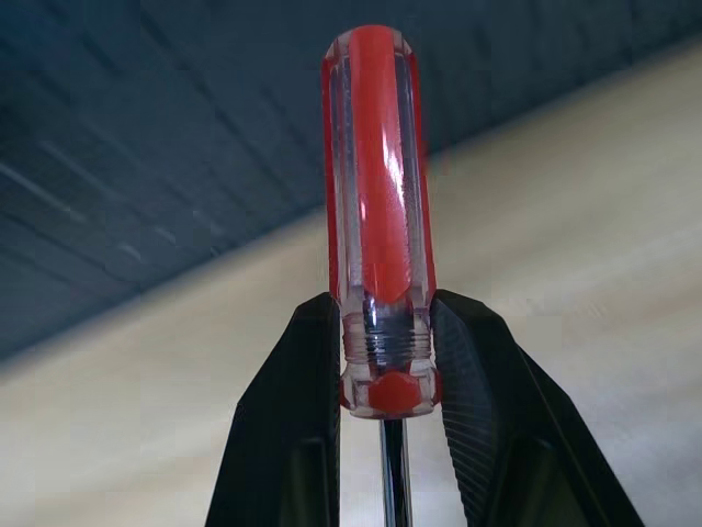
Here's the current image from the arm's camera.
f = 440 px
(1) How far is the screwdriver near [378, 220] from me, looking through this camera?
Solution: Relative to the camera, the screwdriver near [378, 220] sits at a depth of 0.09 meters.
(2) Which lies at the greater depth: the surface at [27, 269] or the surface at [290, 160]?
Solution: Measured from the camera, the farther of the surface at [27, 269] and the surface at [290, 160] is the surface at [27, 269].
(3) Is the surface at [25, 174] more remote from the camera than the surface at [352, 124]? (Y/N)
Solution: Y
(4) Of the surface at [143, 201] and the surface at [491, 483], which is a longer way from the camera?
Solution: As for the surface at [143, 201] and the surface at [491, 483], the farther away is the surface at [143, 201].
